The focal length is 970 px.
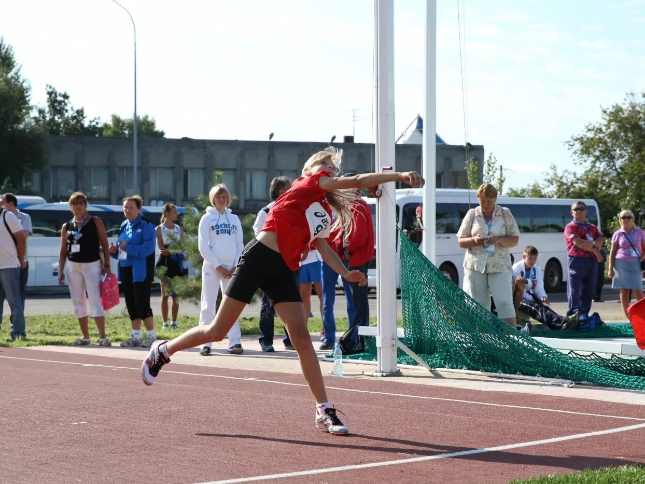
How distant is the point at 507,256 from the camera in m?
10.6

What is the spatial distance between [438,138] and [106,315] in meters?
48.2

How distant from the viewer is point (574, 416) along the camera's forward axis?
22.5 feet

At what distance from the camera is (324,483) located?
4.82m

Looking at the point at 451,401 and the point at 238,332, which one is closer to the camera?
the point at 451,401

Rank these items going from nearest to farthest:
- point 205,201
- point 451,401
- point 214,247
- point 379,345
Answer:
point 451,401 < point 379,345 < point 214,247 < point 205,201

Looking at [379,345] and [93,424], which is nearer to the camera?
[93,424]

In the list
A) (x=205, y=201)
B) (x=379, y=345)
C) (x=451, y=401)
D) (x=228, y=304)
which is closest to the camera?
(x=228, y=304)

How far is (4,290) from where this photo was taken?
43.4 ft

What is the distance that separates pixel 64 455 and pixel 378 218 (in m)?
4.52

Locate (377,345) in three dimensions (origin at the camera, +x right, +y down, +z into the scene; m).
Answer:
(0.54, 1.00, 9.42)

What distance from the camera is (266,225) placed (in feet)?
21.2

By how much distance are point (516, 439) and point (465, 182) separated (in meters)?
53.4

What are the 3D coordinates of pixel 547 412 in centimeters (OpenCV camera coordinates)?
(165, 124, 707)

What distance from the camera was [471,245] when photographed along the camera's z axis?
1052cm

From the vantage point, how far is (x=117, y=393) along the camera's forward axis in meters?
8.09

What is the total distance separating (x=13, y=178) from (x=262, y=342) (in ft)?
128

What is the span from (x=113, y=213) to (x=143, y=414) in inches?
1074

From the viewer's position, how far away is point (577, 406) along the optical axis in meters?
7.30

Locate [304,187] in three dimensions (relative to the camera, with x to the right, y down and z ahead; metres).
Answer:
(-0.12, -0.36, 6.41)

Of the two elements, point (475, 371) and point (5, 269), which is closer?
point (475, 371)

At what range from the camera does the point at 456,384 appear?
8756mm

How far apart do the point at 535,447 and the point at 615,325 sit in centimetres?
790
